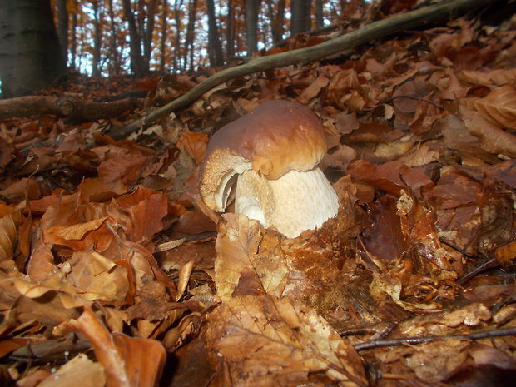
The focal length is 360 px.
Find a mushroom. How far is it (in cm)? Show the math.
Position in the image: (270, 168)
Endpoints: (217, 131), (335, 215)
Apparent span = √((335 − 217)² + (215 − 131)²) = 145 px
Actual span ≈ 9.9 cm
Depth = focal length × actual span ÷ apparent span = 360 × 9.9 ÷ 145 = 24.6 cm
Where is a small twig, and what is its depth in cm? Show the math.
Position in the image: (413, 97)
Endpoints: (380, 101), (444, 106)
Apparent span = √((444 − 380)² + (106 − 101)²) = 64 px
Actual span ≈ 6.7 cm
Depth = focal length × actual span ÷ apparent span = 360 × 6.7 ÷ 64 = 37.7 cm
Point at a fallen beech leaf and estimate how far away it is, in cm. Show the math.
Position in the image: (236, 255)
Endpoints: (230, 299), (239, 214)
Apparent span = √((239 − 230)² + (299 − 214)²) = 85 px
Actual span ≈ 5.6 cm
Depth = focal length × actual span ÷ apparent span = 360 × 5.6 ÷ 85 = 23.7 cm
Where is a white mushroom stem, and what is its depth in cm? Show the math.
Position in the image: (287, 200)
Endpoints: (235, 197), (338, 204)
Apparent span = √((338 − 235)² + (204 − 197)²) = 103 px
Actual span ≈ 7.3 cm
Depth = focal length × actual span ÷ apparent span = 360 × 7.3 ÷ 103 = 25.5 cm
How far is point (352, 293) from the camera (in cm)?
22.4
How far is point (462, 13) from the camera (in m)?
0.55
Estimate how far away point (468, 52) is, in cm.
45.8
